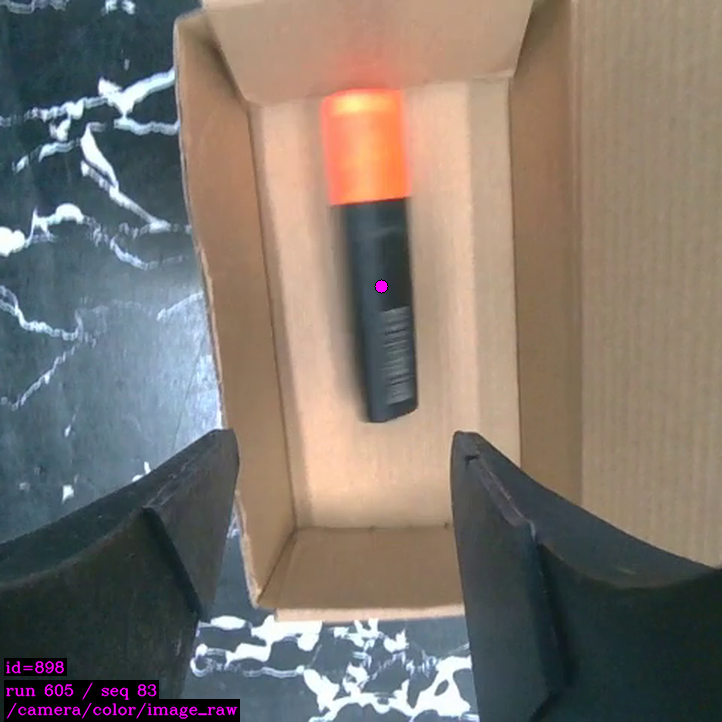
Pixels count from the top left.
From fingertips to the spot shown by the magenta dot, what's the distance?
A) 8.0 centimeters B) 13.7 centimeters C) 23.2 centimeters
A
